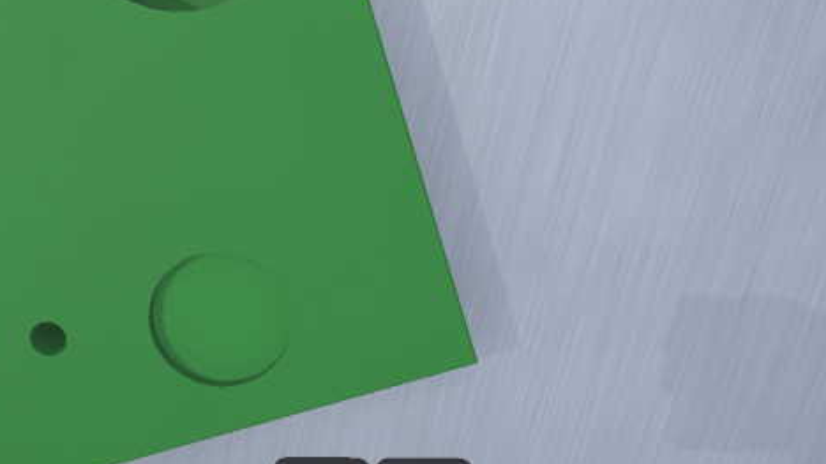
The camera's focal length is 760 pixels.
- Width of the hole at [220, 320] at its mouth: 3.1 cm
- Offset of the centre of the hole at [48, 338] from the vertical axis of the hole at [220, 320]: 3.8 cm
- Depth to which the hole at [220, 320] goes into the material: 0.3 cm
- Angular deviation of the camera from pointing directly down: 15°
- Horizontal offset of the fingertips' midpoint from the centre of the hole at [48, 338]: 7.2 cm
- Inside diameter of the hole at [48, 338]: 0.8 cm
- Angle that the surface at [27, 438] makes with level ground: 0°
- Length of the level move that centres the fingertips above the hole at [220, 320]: 3.5 cm
